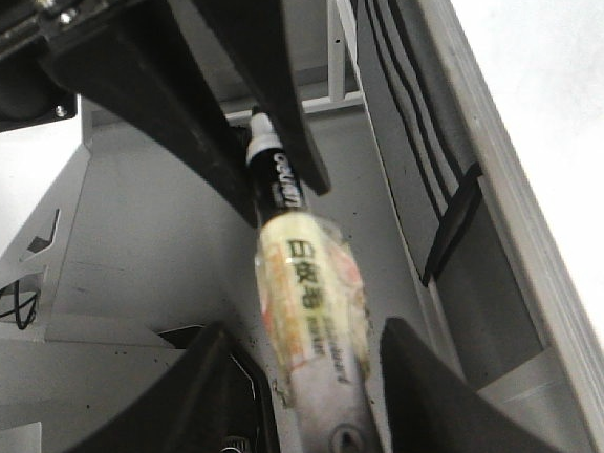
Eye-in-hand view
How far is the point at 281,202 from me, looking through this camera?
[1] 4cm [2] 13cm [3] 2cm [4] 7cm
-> [2] 13cm
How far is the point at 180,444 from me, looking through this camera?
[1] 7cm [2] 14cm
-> [1] 7cm
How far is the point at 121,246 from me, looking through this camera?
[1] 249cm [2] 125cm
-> [2] 125cm
